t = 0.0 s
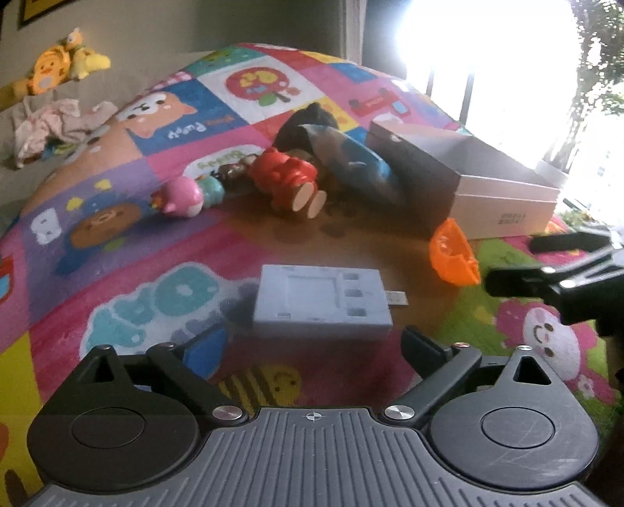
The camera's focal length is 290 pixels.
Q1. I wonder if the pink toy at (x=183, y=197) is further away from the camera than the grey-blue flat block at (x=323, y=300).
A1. Yes

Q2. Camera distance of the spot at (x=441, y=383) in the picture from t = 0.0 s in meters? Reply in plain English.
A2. About 0.07 m from the camera.

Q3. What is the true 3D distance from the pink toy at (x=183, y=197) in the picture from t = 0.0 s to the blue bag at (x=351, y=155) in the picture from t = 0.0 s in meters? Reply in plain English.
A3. The distance is about 0.16 m.

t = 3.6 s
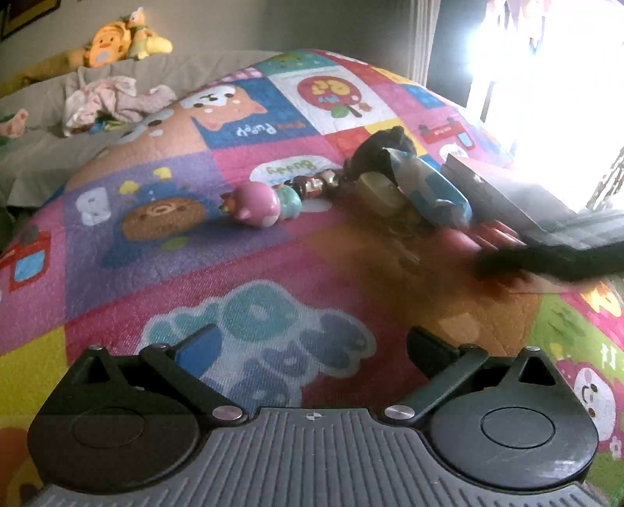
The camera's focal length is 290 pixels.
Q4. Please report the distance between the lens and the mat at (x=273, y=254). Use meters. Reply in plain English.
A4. About 0.23 m from the camera.

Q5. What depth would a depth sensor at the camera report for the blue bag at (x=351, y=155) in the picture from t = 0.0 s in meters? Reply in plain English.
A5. 0.27 m.

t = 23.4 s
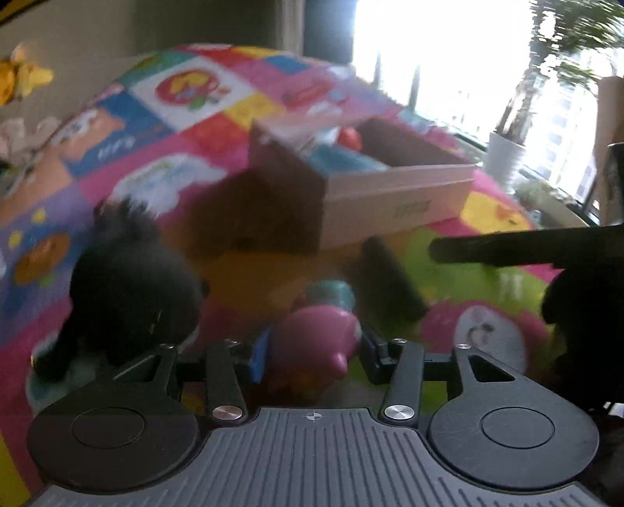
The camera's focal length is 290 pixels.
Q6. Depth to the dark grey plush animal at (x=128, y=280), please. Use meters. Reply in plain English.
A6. Depth: 0.11 m.

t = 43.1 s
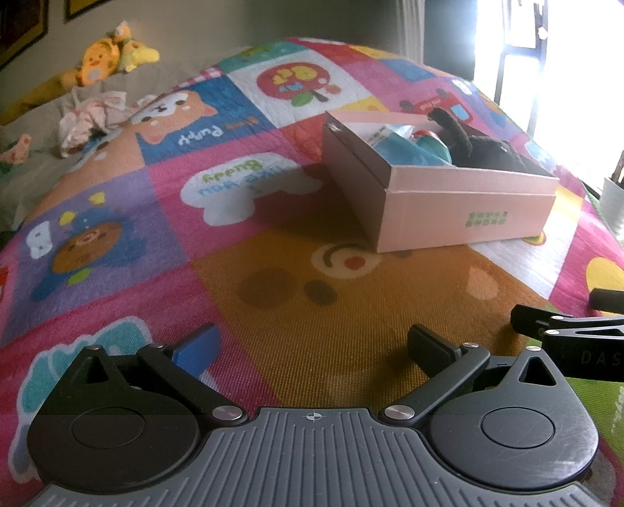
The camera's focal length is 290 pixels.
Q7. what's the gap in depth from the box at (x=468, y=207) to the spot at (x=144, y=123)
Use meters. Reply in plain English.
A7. 0.15 m more distance.

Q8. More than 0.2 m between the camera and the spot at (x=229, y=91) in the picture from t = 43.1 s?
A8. Yes

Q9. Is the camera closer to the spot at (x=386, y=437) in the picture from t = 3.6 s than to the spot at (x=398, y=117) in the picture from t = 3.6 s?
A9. Yes

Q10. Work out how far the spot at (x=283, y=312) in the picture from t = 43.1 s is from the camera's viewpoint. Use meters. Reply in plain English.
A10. It's roughly 0.17 m from the lens.

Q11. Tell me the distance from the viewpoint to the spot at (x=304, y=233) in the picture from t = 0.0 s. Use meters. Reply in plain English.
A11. 0.25 m.

